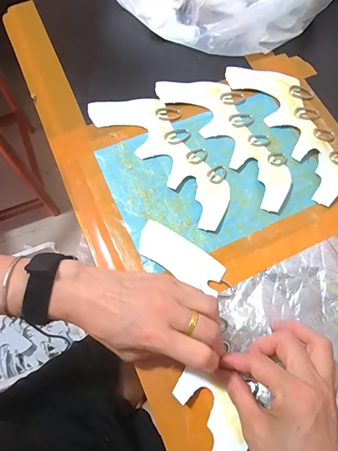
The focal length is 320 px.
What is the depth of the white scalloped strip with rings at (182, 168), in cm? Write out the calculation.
Edges: (88, 103), (216, 229)
True size ≈ 21.4 cm
Apparent size = sqrt((216 - 88)^2 + (229 - 103)^2) = 180 px
Depth = focal length * true size / apparent size = 320 * 21.4 / 180 = 38.0 cm
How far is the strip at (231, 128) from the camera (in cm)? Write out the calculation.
Edges: (157, 82), (278, 212)
True size ≈ 21.9 cm
Apparent size = sqrt((278 - 157)^2 + (212 - 82)^2) = 178 px
Depth = focal length * true size / apparent size = 320 * 21.9 / 178 = 39.4 cm
